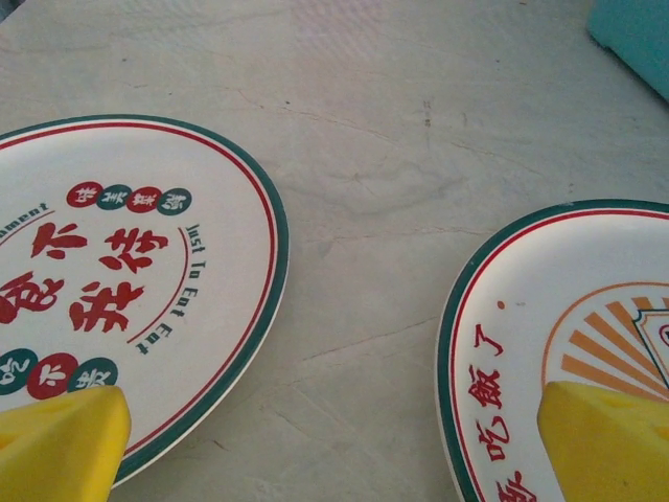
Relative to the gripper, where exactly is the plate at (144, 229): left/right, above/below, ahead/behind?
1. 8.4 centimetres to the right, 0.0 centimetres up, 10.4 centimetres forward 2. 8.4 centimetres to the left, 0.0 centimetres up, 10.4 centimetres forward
2
